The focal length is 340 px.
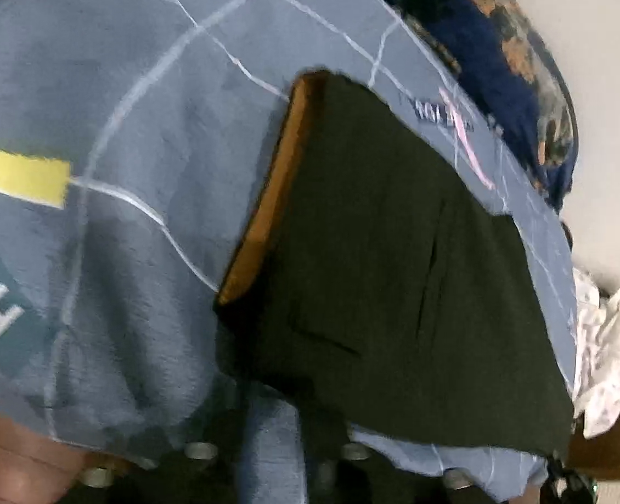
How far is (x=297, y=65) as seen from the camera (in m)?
0.206

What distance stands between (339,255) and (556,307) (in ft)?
1.921

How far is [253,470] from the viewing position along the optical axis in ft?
0.360

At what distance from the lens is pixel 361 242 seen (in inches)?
6.31

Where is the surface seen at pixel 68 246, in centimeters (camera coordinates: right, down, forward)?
(-8.3, -0.5, 9.6)

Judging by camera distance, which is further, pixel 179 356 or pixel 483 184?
pixel 483 184

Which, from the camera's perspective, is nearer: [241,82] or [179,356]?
[179,356]

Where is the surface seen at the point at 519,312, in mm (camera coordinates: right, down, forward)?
(220, 54, 300)

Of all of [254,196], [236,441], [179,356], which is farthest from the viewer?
[254,196]

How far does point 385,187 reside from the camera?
0.580ft

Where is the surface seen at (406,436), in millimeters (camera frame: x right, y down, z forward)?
(57, 101, 165)

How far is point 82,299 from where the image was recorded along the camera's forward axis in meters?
0.097

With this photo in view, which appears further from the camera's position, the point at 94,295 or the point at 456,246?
the point at 456,246

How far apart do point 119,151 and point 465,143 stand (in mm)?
359

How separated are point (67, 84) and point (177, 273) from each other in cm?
9.5

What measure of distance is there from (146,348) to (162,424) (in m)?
0.029

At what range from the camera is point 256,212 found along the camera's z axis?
15.2cm

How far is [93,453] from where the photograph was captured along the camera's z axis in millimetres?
89

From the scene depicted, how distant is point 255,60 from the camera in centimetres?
18.4

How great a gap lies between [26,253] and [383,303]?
0.160 meters

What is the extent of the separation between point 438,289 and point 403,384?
6.6cm

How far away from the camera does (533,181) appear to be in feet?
1.809

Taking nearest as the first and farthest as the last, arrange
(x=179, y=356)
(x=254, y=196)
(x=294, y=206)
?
1. (x=179, y=356)
2. (x=294, y=206)
3. (x=254, y=196)
